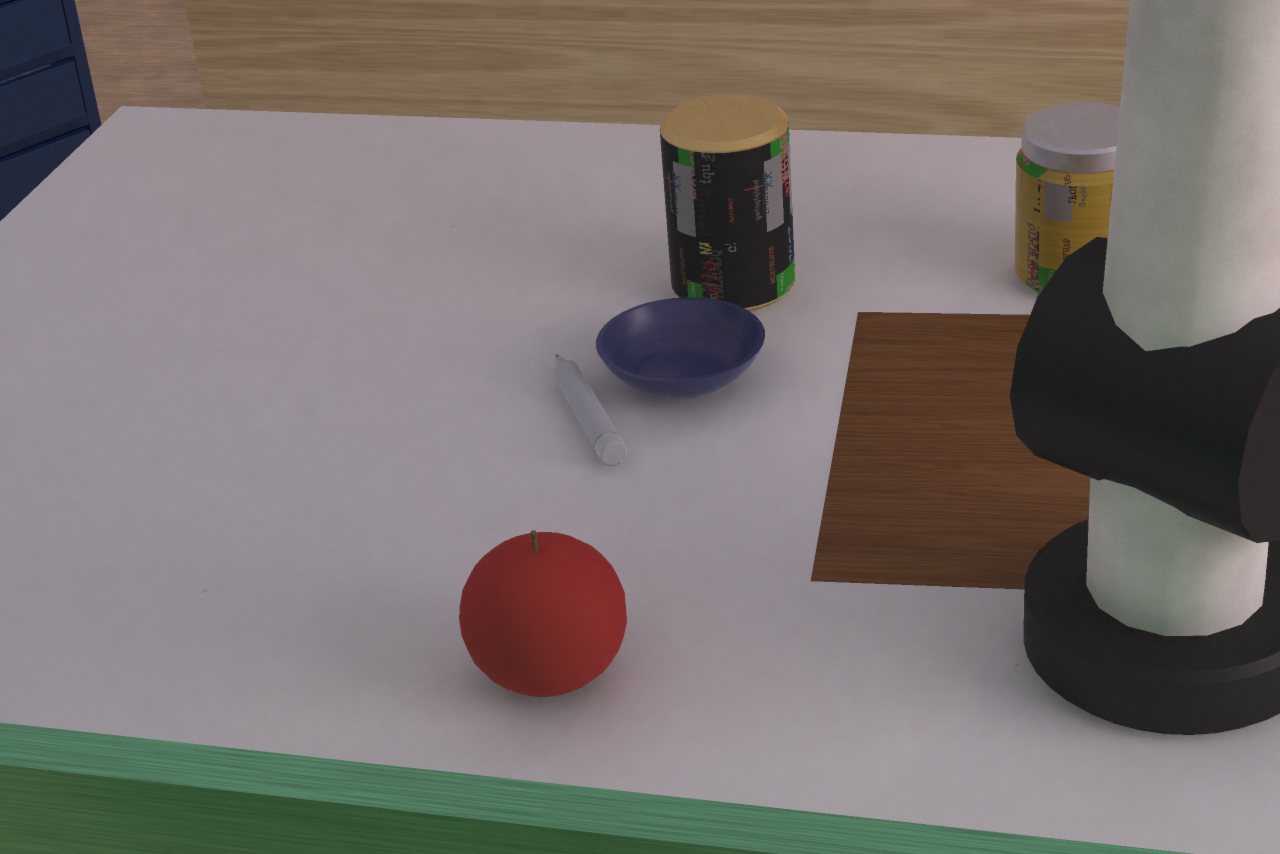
1. The bowl located at x=680, y=346 is how far from the camera, in m?
1.28
2. Compute the depth of the can located at x=729, y=200 in camera coordinates. Measure in m.
1.28
3. From where this photo was taken, how far away is the spot at pixel x=764, y=289, in m?
1.31
4. Looking at this photo, what's the depth of the spot at pixel x=667, y=349, in m?
1.28
5. The spot at pixel x=106, y=373 vs the spot at pixel x=1279, y=745: how much deeper into the scene is the first, in m?
0.35
6. The spot at pixel x=946, y=748 — depth, in m?
0.98
7. What depth does the camera see the spot at pixel x=94, y=505 at, in m?
1.19
